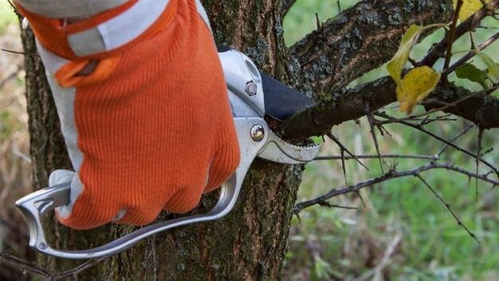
(1) Between the yellow leaf at (406, 50) and the pruning shears, which is at greater depth? Answer in a sentence.
Solution: The pruning shears are farther.
(2) How long does the yellow leaf at (406, 50) measure from end to end in cm? No need to be exact. Tell me briefly.
Solution: 4cm.
(3) Depth estimate for the curved steel handle at (61, 196), please. (Unit: cm) No need to be exact. Tell me briefly.
Solution: 67cm.
(4) Roughly how long would you say the curved steel handle at (61, 196) is in cm? No need to be exact. Tell me briefly.
Solution: 17cm or so.
(5) How long would the pruning shears be if I held it up to a ruler in cm? No need to be exact. Tell me briefly.
Solution: Roughly 23cm at its longest.
